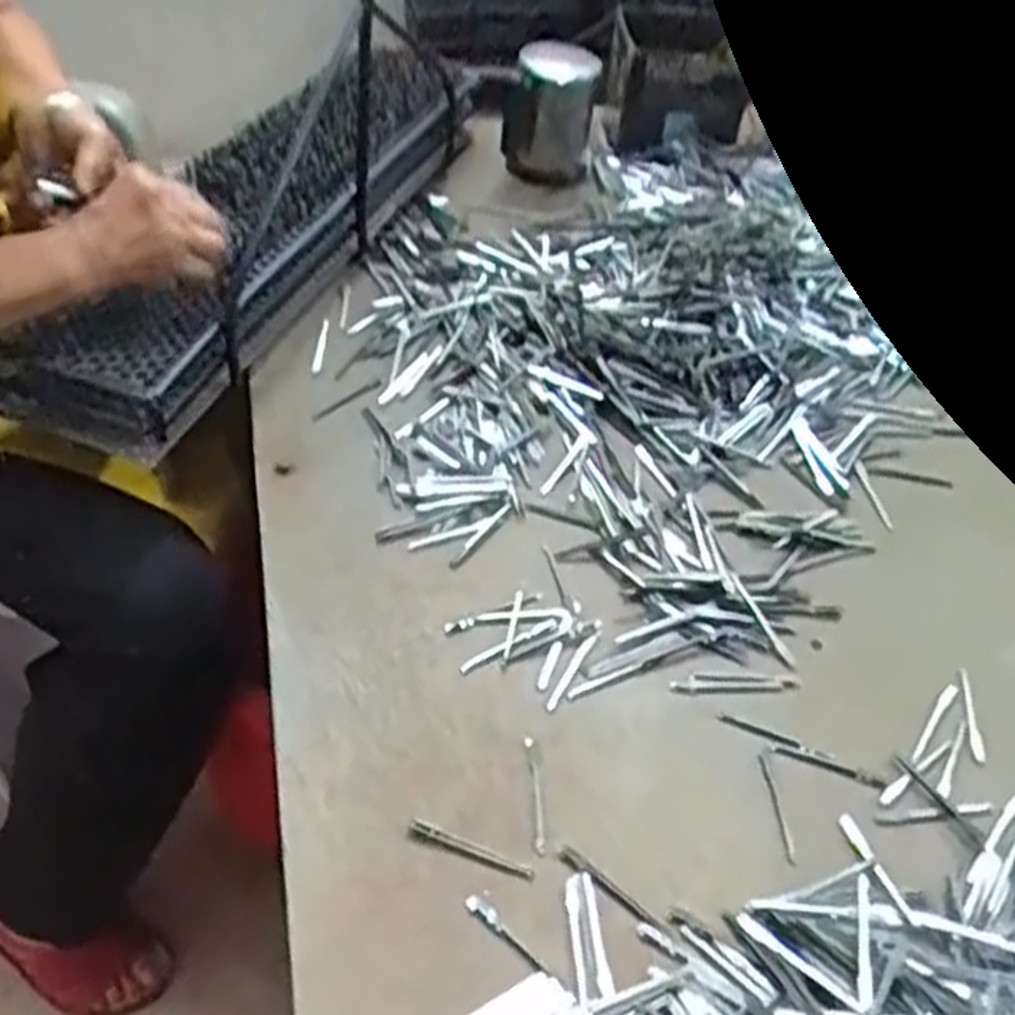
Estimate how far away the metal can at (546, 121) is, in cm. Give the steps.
Edges: (561, 41), (537, 182)
Actual size: about 14.2 cm
Size in pixels = sqrt((561 - 537)^2 + (182 - 41)^2) = 143 px
Focal length: about 1030 px
Distance = focal length * actual size / size in pixels = 1030 * 14.2 / 143 = 102.3 cm
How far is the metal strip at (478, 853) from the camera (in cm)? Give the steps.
Edges: (409, 825), (534, 873)
Actual size: about 6.8 cm
Size in pixels = sqrt((534 - 409)^2 + (873 - 825)^2) = 134 px
Distance = focal length * actual size / size in pixels = 1030 * 6.8 / 134 = 52.3 cm
